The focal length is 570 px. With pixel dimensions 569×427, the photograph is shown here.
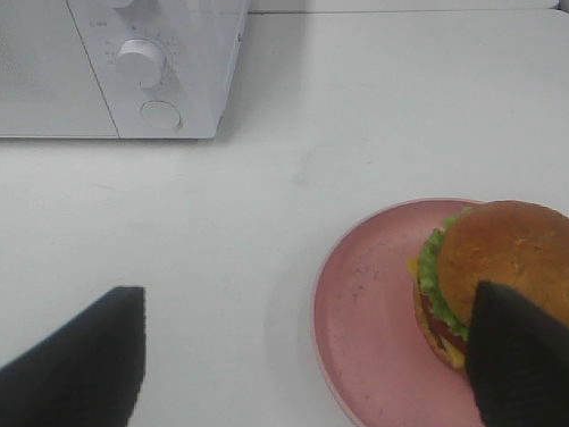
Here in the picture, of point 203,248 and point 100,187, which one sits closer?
point 203,248

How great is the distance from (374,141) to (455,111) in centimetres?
9.4

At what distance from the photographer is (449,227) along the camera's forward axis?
0.378 m

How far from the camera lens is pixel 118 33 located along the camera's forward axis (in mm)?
453

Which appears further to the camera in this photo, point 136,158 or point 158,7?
point 136,158

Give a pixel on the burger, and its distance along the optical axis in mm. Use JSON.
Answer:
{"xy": [517, 267], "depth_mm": 323}

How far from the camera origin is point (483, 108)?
56.3cm

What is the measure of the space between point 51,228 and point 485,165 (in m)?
0.390

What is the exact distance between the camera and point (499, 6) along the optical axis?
0.676 meters

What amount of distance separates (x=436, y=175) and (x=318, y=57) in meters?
0.216

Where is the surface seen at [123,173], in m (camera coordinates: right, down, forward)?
(-0.152, -0.038, 0.540)

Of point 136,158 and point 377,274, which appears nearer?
point 377,274

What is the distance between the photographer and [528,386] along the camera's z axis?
9.5 cm

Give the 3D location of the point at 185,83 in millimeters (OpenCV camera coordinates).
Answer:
(-85, -113, 488)

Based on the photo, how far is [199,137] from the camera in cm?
53.8

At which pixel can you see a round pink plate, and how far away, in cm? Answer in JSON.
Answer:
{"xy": [370, 326], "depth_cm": 41.7}

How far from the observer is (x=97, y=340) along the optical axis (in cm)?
9.6

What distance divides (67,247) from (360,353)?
10.25 inches

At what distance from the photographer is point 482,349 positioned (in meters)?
0.114
